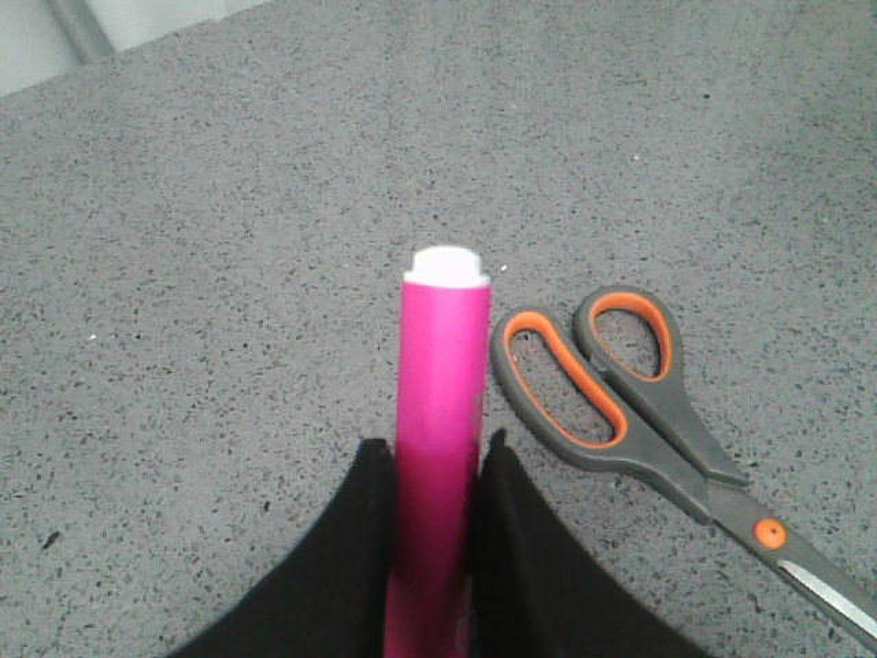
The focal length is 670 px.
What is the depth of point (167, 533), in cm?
23.5
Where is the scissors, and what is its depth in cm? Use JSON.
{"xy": [659, 444], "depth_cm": 24.5}
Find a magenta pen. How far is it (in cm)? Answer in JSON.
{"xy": [446, 288], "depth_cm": 9.5}
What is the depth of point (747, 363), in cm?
27.7
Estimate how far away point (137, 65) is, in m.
0.403
